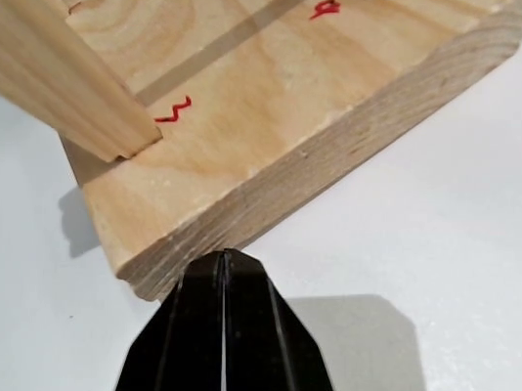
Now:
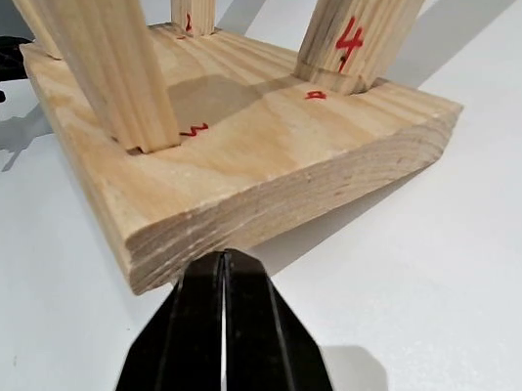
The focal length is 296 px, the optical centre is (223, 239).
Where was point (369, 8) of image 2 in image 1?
out of view
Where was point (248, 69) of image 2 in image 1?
out of view
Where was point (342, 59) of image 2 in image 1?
out of view
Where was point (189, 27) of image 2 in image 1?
out of view
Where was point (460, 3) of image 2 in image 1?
out of view
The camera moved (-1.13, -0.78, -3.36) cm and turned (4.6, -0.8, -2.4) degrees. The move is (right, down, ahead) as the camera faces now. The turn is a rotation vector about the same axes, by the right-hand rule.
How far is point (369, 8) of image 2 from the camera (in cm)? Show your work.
Same point in image 1: out of view, so can't triangulate
Depth by eye ≈ 11.2 cm
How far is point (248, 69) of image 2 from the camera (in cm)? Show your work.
Same point in image 1: out of view, so can't triangulate
Depth by eye ≈ 16.8 cm
